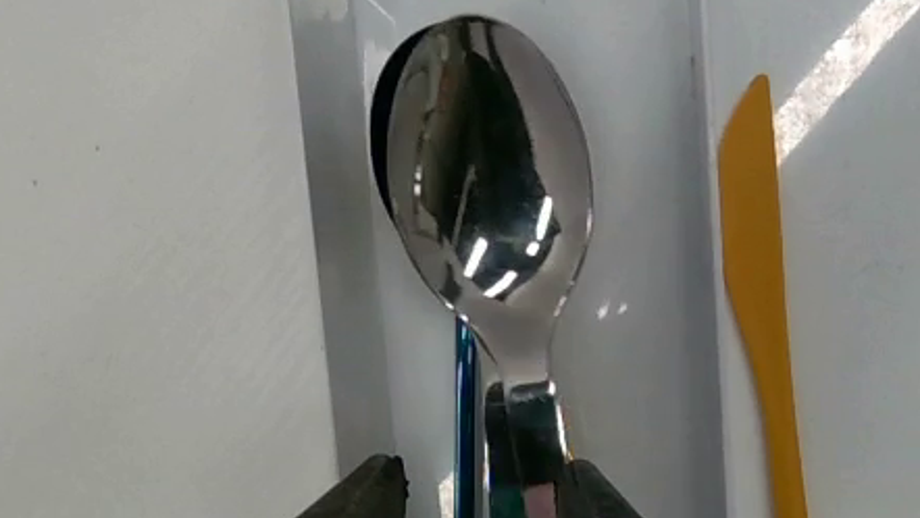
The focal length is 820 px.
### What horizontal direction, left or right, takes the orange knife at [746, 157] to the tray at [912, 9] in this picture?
right

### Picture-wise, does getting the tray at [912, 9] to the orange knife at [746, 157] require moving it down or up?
down

